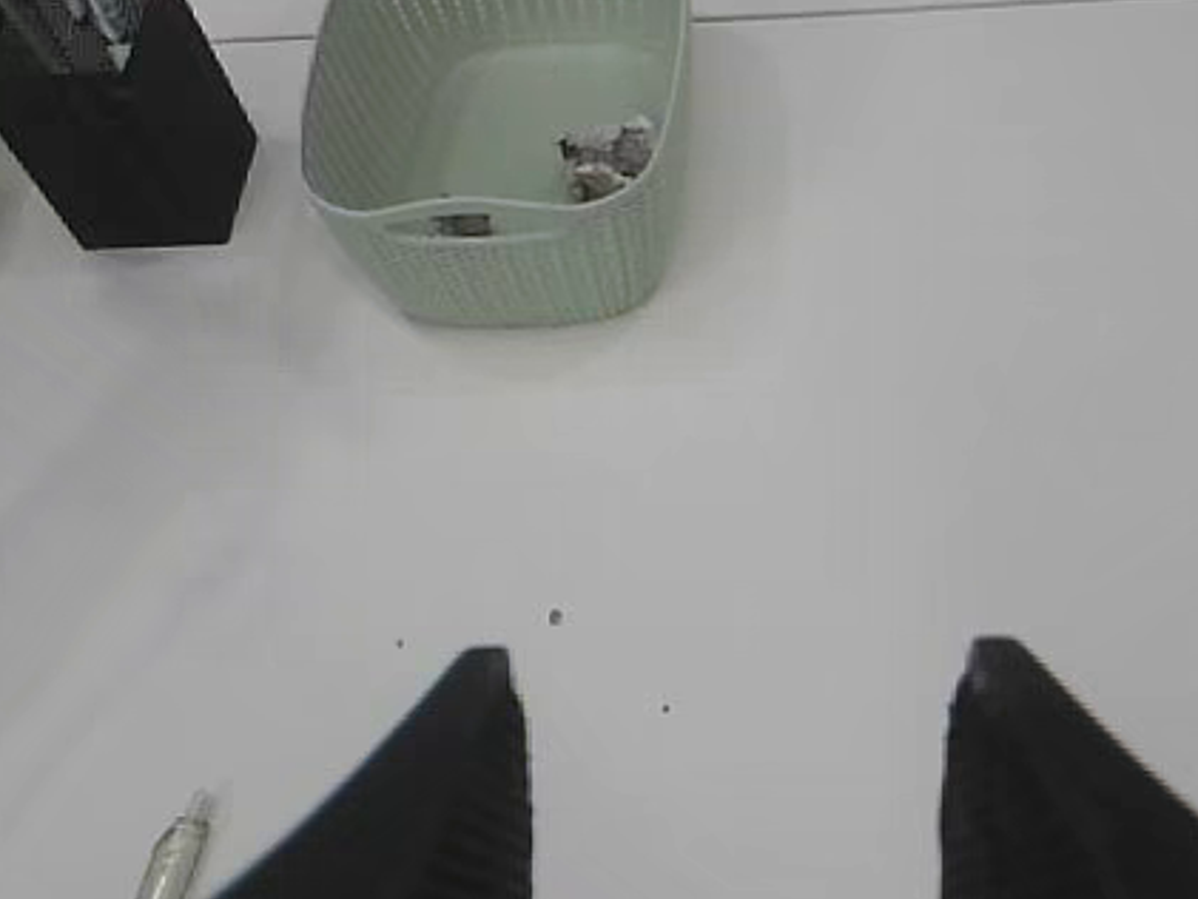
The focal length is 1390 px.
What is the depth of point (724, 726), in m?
0.510
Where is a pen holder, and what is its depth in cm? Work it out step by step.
Position in the image: (138, 146)
Edges: (20, 159), (213, 55)
Size in the image = √((213 - 20)² + (159 - 55)²) = 219 px
Actual size ≈ 9.4 cm
Depth = focal length × actual size / size in the image = 1390 × 9.4 / 219 = 59.7 cm
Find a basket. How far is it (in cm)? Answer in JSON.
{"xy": [490, 32], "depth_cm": 71.1}
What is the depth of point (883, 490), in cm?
55.9
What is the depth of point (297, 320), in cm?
63.5
